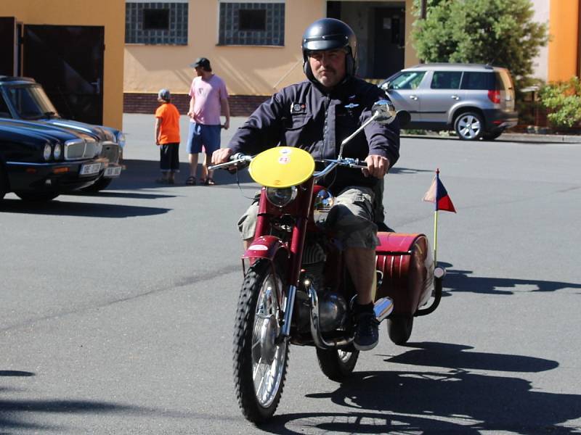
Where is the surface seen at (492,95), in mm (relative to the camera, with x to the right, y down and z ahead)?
(5124, -3111, 28453)

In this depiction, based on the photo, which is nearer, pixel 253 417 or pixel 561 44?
pixel 253 417

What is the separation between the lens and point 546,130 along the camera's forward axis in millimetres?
31562

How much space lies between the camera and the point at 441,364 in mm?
6406

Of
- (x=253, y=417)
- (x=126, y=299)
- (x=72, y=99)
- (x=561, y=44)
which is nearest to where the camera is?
(x=253, y=417)

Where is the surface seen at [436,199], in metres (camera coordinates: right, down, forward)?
(0.99, -0.12, 7.61)

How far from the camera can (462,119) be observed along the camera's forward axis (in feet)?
94.8

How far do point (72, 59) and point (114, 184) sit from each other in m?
5.19

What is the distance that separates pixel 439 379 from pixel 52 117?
9.86 meters

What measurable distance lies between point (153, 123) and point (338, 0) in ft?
29.8

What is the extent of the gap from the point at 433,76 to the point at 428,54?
14.4ft

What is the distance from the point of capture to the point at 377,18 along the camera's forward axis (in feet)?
137

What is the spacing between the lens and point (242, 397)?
15.8ft

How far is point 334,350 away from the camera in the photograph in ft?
18.7

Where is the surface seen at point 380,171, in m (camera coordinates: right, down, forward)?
(0.43, -0.22, 5.31)

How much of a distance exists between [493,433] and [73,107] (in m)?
17.2

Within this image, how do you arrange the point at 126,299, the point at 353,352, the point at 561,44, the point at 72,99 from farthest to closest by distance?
the point at 561,44 > the point at 72,99 > the point at 126,299 > the point at 353,352

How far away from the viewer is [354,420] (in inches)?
205

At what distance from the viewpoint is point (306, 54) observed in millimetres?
5863

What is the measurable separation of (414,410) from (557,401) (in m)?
0.77

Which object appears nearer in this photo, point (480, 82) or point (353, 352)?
point (353, 352)

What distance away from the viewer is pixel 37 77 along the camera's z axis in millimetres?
21234

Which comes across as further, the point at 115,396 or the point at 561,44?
the point at 561,44
